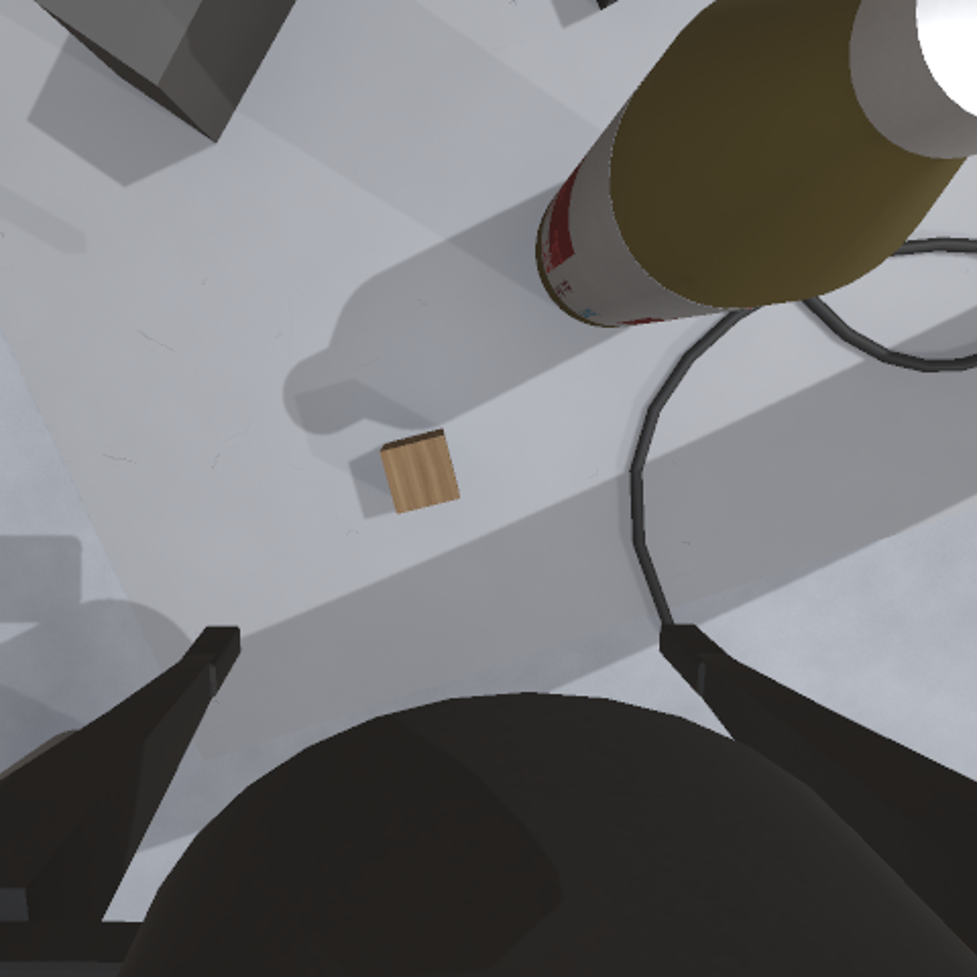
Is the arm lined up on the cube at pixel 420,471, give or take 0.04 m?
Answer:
Yep
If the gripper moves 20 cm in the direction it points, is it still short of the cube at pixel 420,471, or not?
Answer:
Nope
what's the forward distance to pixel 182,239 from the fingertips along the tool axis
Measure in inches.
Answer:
Around 5.3 in forward.
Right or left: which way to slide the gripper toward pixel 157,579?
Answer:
The answer is left.
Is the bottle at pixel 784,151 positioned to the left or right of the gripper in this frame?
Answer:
I'm going with right.
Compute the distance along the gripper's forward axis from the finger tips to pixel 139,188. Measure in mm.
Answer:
135 mm more.
